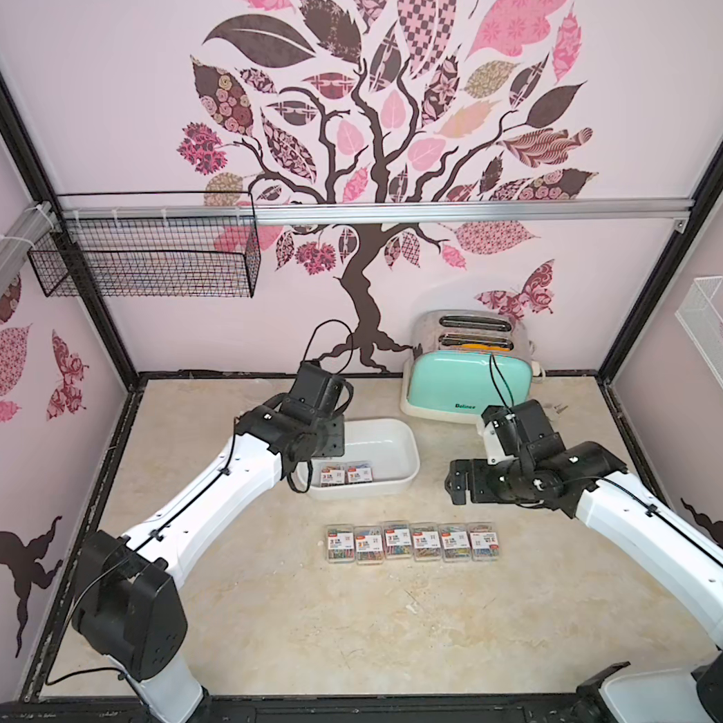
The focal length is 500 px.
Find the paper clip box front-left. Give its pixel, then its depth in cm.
(340, 539), 93.1 cm
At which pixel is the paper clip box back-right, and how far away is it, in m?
(427, 538), 0.933 m
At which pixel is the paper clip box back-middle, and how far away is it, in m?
(456, 537), 0.930 m
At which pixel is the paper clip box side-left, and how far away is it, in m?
(370, 540), 0.930 m
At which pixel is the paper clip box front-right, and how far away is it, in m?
(484, 546), 0.928 m
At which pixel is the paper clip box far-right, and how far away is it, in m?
(397, 536), 0.933 m
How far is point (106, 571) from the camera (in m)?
0.485
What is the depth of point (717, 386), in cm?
84.8
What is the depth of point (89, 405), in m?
1.079
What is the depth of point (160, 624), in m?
0.454
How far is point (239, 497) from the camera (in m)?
0.537
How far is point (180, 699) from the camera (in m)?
0.615
